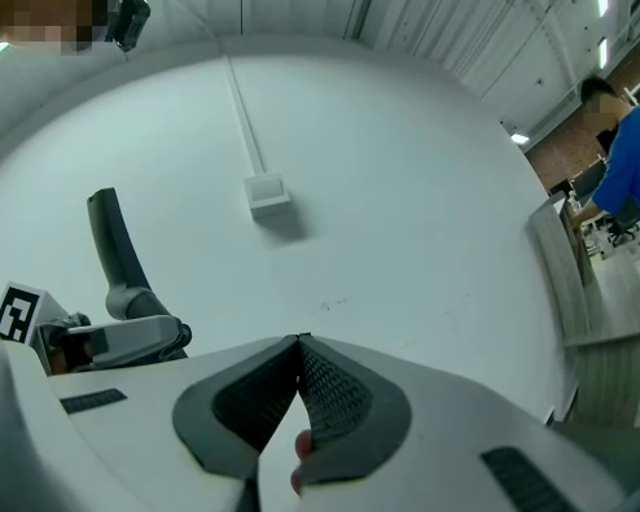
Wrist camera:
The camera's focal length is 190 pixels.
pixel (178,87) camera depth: 46 cm
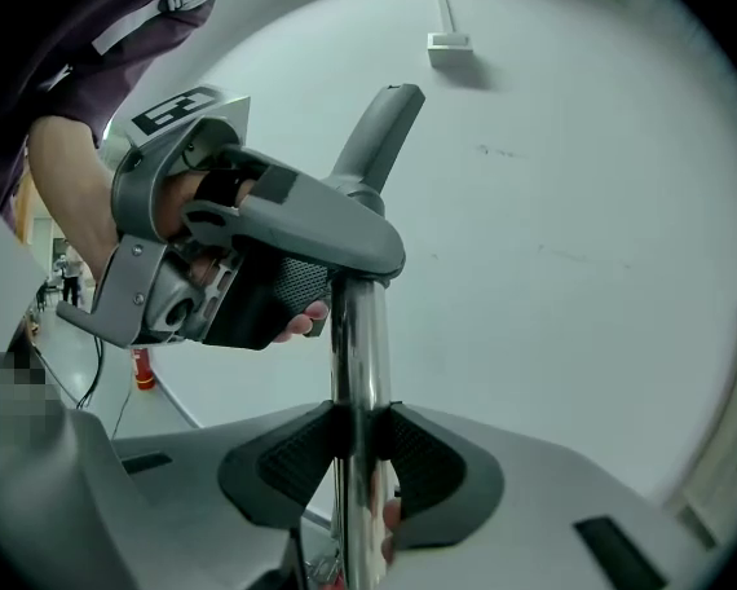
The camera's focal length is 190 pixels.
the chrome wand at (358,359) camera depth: 10 cm
